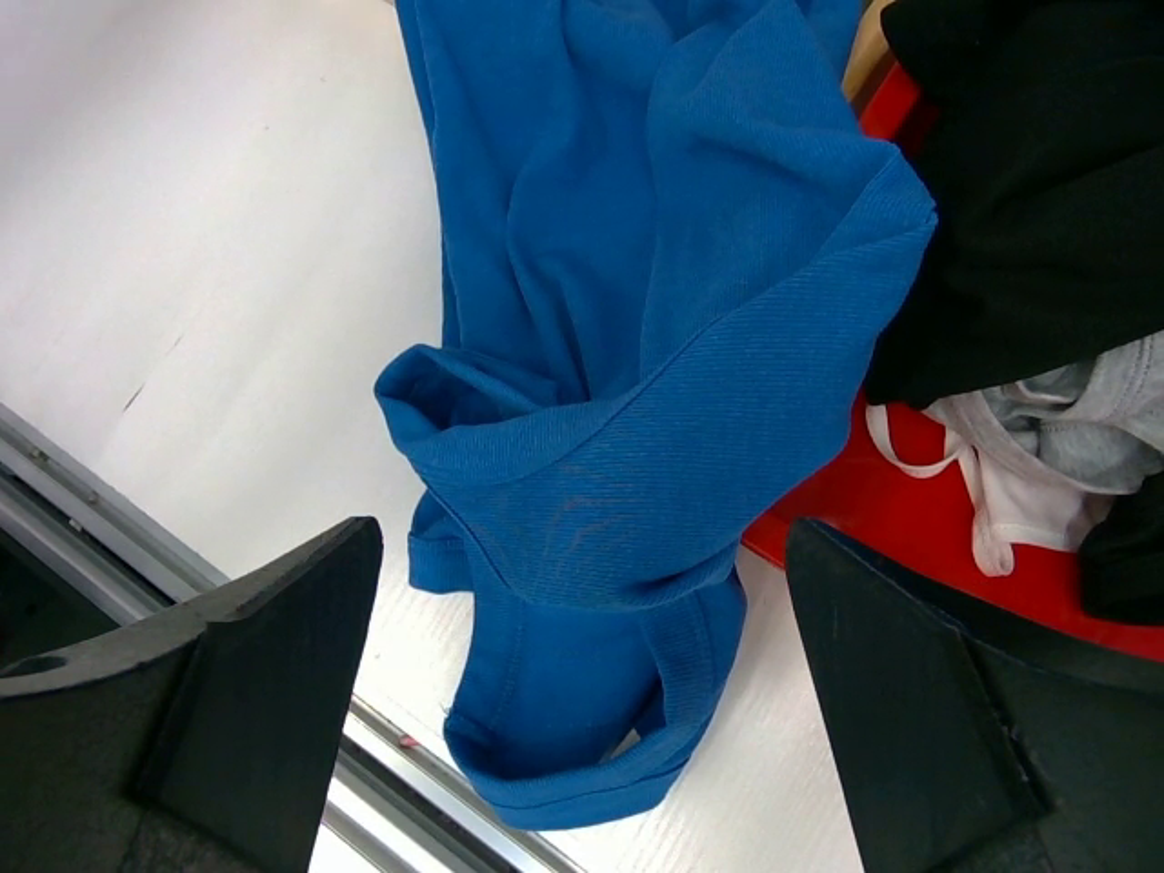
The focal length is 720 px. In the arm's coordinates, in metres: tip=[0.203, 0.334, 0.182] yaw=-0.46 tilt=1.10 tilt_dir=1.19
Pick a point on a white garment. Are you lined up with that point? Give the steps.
White garment: at (1015, 510)
Going straight down, the gripper lands at: (621, 558)
Offset right in the image ≈ 0.146 m
Offset up in the image ≈ 0.021 m
Image right, in the arm's axes = (cos(yaw), sin(yaw)) = (cos(-0.46), sin(-0.46)) = (0.896, -0.444)
Image up, in the arm's axes = (-sin(yaw), cos(yaw)) = (0.444, 0.896)
Move = offset right · image right + offset up · image up = 0.146 · (0.896, -0.444) + 0.021 · (0.444, 0.896) = (0.140, -0.046) m
Goal = tip + move = (0.203, 0.334) + (0.140, -0.046) = (0.343, 0.288) m
Length of the move = √(0.140² + (-0.046)²) = 0.147 m
Lined up (within 0.02 m)? 0.147 ≥ 0.02, so no
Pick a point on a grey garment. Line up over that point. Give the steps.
Grey garment: at (1081, 426)
Going straight down, the gripper lands at: (621, 558)
Offset right in the image ≈ 0.160 m
Offset up in the image ≈ 0.047 m
Image right, in the arm's axes = (cos(yaw), sin(yaw)) = (cos(-0.46), sin(-0.46)) = (0.896, -0.444)
Image up, in the arm's axes = (-sin(yaw), cos(yaw)) = (0.444, 0.896)
Move = offset right · image right + offset up · image up = 0.160 · (0.896, -0.444) + 0.047 · (0.444, 0.896) = (0.164, -0.029) m
Goal = tip + move = (0.203, 0.334) + (0.164, -0.029) = (0.367, 0.305) m
Length of the move = √(0.164² + (-0.029)²) = 0.167 m
Lined up already (within 0.02 m)? 0.167 ≥ 0.02, so no
